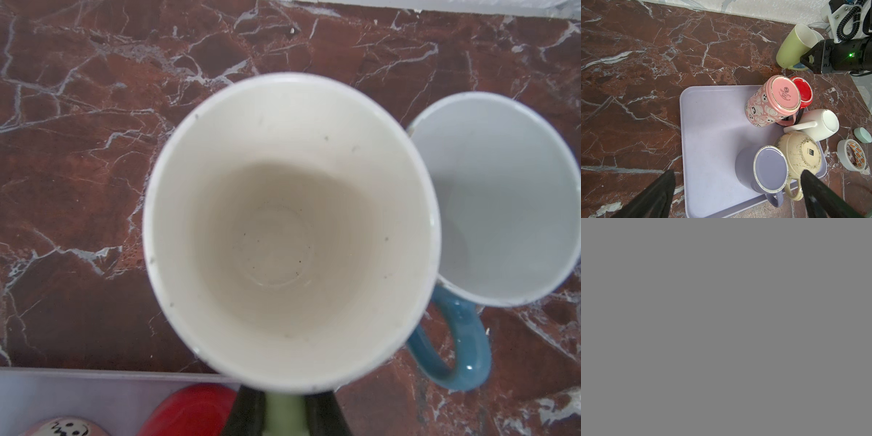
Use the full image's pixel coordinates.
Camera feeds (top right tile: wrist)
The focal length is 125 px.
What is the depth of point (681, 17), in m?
0.38
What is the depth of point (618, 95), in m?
0.26
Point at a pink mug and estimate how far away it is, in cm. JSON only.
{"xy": [773, 103], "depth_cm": 23.9}
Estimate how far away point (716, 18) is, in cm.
43.1
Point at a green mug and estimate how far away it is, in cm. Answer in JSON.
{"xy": [791, 48], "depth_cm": 35.4}
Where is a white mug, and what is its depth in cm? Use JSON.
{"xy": [820, 127], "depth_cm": 29.0}
